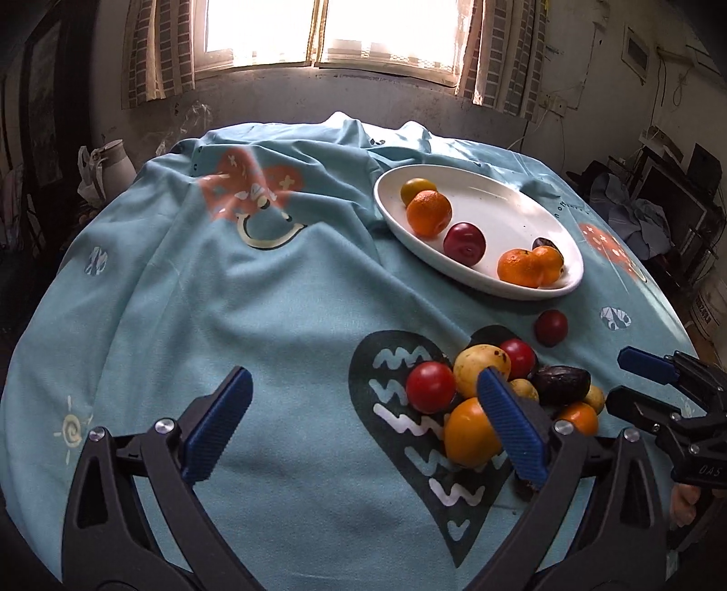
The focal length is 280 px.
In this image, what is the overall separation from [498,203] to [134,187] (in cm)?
53.5

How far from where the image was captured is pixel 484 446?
119mm

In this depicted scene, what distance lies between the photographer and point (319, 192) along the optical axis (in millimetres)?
308

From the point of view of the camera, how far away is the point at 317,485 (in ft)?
0.39

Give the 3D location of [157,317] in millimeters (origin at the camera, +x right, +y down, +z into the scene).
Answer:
(-155, 22, 168)

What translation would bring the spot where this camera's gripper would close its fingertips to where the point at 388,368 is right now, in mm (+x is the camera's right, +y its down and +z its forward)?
(16, 17, 43)

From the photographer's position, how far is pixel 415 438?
0.475 feet

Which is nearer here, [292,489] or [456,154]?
[292,489]

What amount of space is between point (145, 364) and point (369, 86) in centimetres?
107.6

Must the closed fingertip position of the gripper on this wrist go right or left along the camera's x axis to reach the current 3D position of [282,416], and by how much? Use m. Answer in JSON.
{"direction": "left", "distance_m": 0.047}

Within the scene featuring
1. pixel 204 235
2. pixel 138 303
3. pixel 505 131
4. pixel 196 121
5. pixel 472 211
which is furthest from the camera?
pixel 505 131

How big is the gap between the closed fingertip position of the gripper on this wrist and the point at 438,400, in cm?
5.3

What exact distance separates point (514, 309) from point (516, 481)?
0.15 meters

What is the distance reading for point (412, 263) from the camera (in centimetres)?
24.1

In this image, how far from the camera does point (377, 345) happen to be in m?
0.18

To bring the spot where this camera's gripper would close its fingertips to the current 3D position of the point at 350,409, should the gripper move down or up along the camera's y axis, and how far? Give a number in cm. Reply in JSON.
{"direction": "down", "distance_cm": 3.7}

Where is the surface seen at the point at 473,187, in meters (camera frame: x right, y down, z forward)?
(0.161, -0.146, 0.367)

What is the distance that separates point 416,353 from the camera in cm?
18.4

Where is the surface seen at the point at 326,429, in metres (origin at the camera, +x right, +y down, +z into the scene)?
(-0.021, 0.081, 0.144)

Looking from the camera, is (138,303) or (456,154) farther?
(456,154)

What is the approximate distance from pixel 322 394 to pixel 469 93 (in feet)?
3.44

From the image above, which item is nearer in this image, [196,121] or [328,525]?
[328,525]

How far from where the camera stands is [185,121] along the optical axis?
0.74m

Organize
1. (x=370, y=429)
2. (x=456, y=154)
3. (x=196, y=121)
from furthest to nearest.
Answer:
(x=196, y=121)
(x=456, y=154)
(x=370, y=429)

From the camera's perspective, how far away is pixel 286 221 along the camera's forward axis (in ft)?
0.89

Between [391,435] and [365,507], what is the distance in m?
0.05

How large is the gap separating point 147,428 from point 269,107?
1099 millimetres
